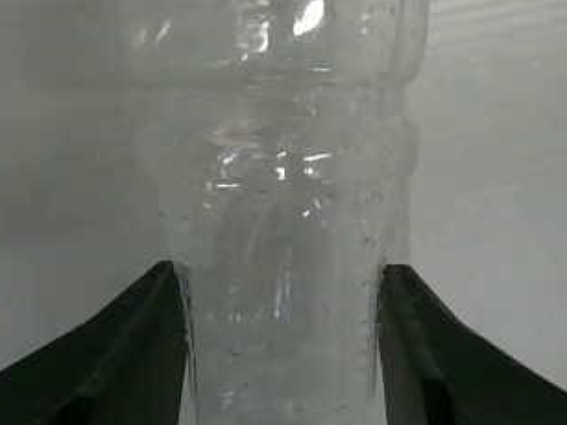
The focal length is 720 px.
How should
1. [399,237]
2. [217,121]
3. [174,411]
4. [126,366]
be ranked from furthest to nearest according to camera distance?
[399,237] > [217,121] > [174,411] > [126,366]

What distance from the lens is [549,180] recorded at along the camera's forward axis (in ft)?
0.68

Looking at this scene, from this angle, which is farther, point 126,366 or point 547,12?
point 547,12

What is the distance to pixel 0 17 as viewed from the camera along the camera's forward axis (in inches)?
7.31

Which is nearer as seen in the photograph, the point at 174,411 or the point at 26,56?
the point at 174,411

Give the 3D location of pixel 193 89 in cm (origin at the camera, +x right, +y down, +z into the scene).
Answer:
(-2.2, -3.0, 17.8)

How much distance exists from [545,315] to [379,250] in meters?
0.06

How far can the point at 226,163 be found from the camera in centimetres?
18.1

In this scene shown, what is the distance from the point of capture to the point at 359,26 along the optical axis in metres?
0.18

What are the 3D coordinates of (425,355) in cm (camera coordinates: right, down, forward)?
(1.9, 1.9, 9.3)

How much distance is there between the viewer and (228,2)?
173mm

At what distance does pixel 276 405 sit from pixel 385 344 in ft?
0.27

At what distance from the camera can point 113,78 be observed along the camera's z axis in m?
0.19

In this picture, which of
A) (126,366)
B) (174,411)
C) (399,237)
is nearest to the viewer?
(126,366)

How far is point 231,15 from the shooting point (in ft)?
0.57

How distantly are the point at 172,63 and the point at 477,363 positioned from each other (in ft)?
0.38

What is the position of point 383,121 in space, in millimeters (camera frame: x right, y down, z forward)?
(26, -24, 187)

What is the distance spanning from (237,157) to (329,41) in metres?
0.04

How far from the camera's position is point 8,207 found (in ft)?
0.65

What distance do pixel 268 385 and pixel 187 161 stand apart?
0.06 metres

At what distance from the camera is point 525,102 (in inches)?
7.90

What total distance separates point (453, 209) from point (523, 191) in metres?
0.02
